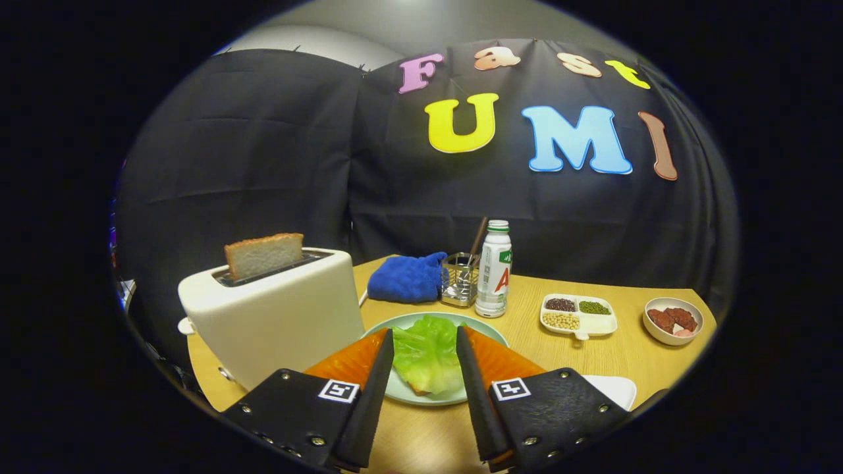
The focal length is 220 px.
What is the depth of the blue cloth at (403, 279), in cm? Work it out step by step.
Actual size ~ 16.5 cm
Edges: (368, 283), (440, 276)
Size in the image = sqrt((440 - 368)**2 + (283 - 276)**2) = 72 px
Distance from the camera = focal length * actual size / size in the image = 220 * 16.5 / 72 = 50.4 cm
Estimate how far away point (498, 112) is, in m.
0.61
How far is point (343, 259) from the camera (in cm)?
24.9
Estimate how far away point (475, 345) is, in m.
0.12
